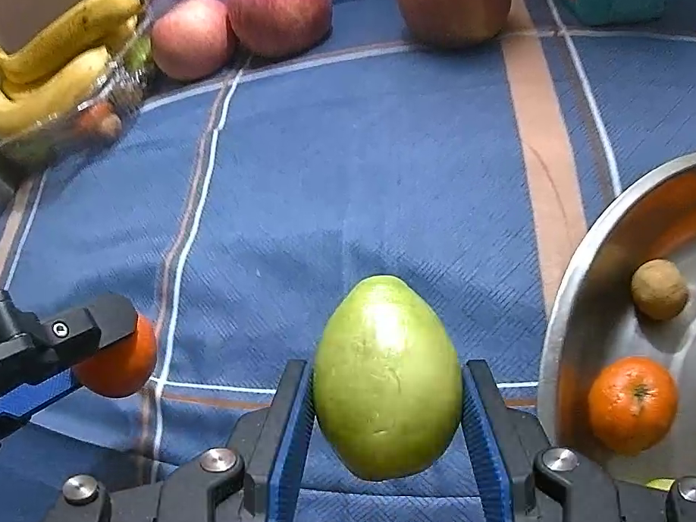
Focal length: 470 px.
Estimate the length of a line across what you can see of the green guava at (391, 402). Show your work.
Physical size ≈ 4.9 cm
Edge pixels: (360, 281), (411, 475)
Apparent size = √((411 − 360)² + (475 − 281)²) = 201 px
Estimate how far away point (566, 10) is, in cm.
28.4
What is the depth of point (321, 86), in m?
0.291
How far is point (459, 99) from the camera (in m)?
0.257
